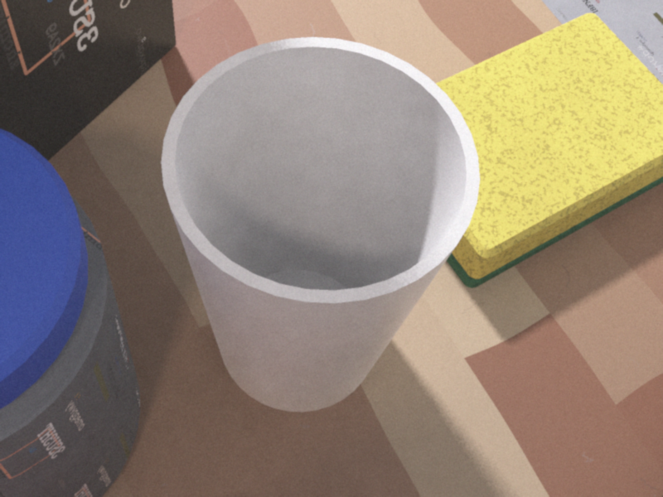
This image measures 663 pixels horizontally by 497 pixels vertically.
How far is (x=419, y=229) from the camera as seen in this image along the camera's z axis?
0.811 feet

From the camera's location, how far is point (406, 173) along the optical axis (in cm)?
24.7

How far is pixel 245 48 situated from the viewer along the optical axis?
1.167 ft

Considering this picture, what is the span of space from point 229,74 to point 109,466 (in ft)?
0.37

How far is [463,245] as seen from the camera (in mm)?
301

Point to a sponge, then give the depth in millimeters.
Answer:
[554, 142], 316 millimeters

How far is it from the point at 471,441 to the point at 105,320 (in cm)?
13.1

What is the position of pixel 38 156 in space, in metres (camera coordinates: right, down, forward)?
(-0.064, -0.020, 0.201)

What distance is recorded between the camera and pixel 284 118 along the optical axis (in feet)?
0.81

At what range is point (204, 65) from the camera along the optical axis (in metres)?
0.35

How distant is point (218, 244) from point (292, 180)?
0.094 ft

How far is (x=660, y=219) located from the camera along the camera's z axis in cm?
33.4

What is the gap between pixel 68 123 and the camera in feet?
1.05

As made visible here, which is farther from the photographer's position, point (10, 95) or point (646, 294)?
point (646, 294)

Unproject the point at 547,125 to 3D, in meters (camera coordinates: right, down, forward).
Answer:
(0.074, -0.042, 0.319)

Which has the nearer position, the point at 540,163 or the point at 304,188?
the point at 304,188

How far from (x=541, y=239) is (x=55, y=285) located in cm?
17.8

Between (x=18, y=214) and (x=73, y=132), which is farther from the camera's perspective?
(x=73, y=132)
